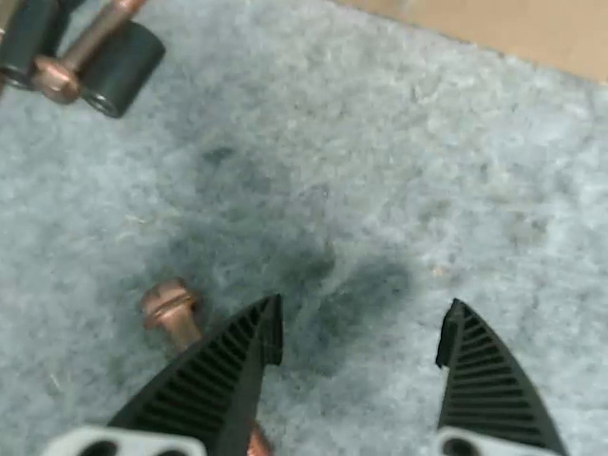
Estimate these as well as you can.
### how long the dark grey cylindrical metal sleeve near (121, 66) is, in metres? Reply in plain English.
I'd put the dark grey cylindrical metal sleeve near (121, 66) at 0.04 metres.

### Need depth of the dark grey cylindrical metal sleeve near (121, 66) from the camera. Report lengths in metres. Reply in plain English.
I'd estimate 0.16 metres.

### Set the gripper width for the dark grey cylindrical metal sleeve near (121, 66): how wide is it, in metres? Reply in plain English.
The dark grey cylindrical metal sleeve near (121, 66): about 0.02 metres.

